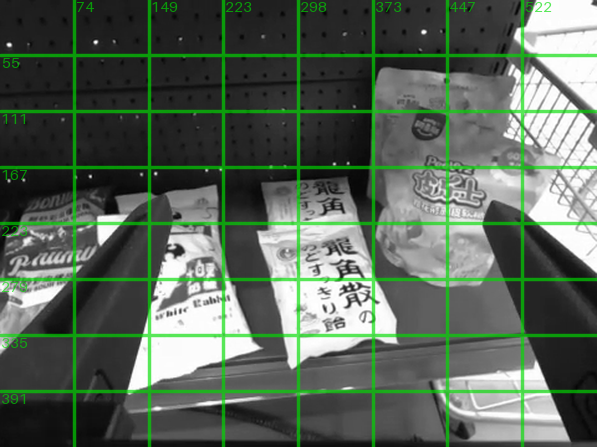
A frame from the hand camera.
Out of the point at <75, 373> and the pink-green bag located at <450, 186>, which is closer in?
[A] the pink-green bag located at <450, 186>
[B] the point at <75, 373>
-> [B] the point at <75, 373>
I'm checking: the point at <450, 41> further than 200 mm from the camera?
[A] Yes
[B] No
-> [A] Yes
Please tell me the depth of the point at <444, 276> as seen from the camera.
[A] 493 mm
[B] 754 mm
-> [A] 493 mm
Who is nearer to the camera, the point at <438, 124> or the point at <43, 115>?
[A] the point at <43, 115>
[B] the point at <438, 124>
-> [B] the point at <438, 124>
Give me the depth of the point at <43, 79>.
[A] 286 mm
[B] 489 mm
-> [B] 489 mm
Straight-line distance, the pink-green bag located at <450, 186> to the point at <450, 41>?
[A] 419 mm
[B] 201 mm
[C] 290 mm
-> [B] 201 mm
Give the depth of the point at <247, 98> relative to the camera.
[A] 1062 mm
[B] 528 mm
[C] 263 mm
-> [B] 528 mm
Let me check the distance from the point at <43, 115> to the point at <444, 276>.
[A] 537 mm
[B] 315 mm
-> [A] 537 mm
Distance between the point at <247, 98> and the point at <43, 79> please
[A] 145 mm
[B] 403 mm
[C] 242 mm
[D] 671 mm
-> [C] 242 mm
